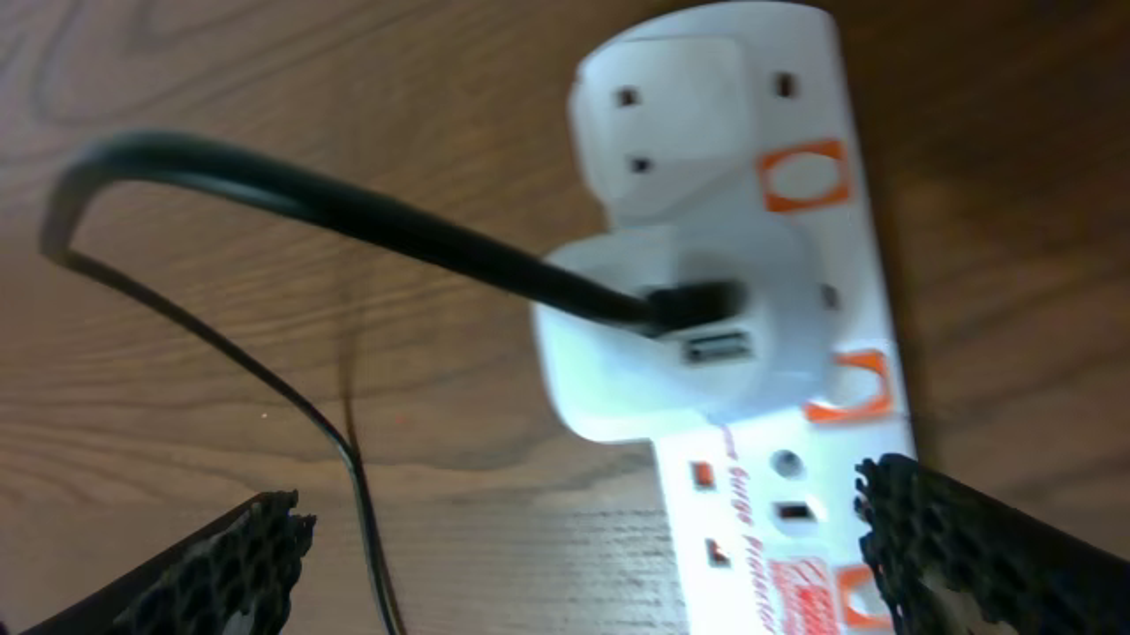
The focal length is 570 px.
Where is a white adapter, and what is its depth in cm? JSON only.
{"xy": [763, 397], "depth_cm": 12.3}
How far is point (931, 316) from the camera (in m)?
0.16
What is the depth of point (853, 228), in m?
0.14
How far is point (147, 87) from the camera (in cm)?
29.2
